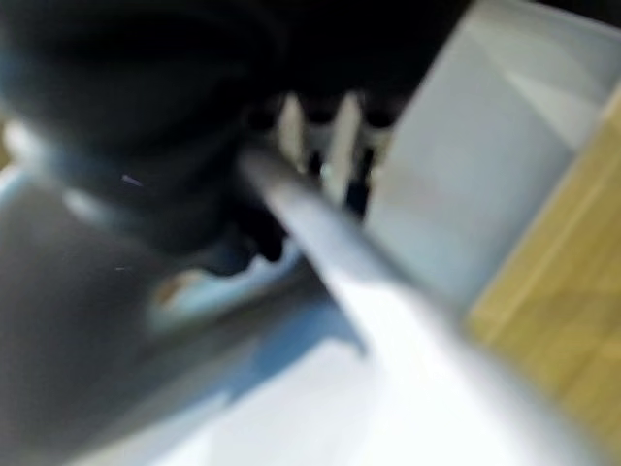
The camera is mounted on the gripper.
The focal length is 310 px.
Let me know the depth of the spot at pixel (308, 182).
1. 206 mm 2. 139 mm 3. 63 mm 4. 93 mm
3. 63 mm
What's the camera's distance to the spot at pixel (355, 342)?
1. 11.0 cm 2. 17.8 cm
1. 11.0 cm
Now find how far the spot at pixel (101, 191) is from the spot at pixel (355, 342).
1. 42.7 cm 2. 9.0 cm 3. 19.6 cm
2. 9.0 cm
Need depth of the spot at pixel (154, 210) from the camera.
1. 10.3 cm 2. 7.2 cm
2. 7.2 cm
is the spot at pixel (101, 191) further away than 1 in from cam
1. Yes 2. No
1. Yes
